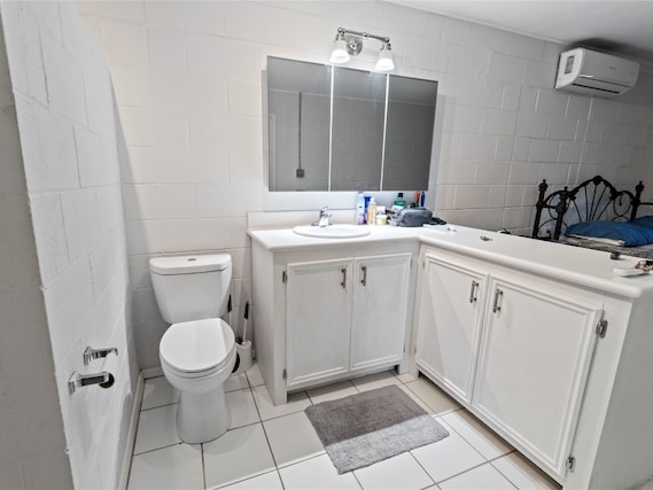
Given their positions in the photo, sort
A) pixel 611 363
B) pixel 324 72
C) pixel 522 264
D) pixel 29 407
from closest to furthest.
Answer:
pixel 29 407, pixel 611 363, pixel 522 264, pixel 324 72

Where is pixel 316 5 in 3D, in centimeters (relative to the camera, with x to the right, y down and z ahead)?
(-7, -144, 195)

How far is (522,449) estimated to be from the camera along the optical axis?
1.49 meters

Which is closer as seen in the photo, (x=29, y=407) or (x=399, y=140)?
(x=29, y=407)

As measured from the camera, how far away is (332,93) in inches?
81.0

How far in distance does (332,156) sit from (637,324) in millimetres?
1643

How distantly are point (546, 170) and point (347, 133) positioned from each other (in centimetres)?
201

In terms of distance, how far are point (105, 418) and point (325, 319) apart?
3.53ft

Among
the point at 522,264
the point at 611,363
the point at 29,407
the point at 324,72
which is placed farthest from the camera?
the point at 324,72

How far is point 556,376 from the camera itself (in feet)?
4.41

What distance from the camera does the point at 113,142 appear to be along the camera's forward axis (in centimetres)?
156

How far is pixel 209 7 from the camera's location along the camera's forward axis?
1.71 meters

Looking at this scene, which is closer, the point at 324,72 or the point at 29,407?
the point at 29,407

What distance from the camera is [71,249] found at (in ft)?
2.76

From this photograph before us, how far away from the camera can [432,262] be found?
1905 millimetres

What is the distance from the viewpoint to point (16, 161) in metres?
0.59

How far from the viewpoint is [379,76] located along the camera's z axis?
7.10 feet

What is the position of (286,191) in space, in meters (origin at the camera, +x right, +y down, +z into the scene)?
(-0.26, -0.34, 2.06)

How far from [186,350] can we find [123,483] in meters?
0.54

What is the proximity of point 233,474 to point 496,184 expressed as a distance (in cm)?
275

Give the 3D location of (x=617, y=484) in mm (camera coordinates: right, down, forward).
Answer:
(1163, 961, 1364)

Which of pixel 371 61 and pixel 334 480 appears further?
pixel 371 61

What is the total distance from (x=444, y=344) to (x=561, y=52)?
2638mm
